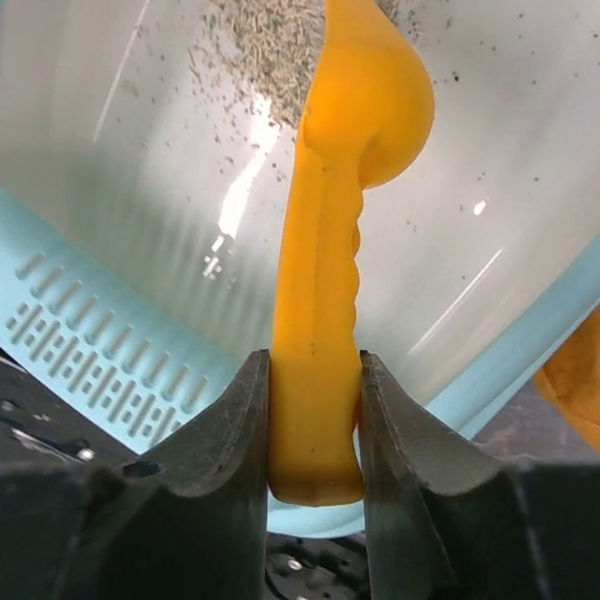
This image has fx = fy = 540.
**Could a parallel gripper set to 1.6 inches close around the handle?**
Yes.

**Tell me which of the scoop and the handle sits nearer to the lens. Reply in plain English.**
Closer: the handle

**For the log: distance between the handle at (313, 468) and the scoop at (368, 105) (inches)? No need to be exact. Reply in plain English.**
My estimate is 4 inches.

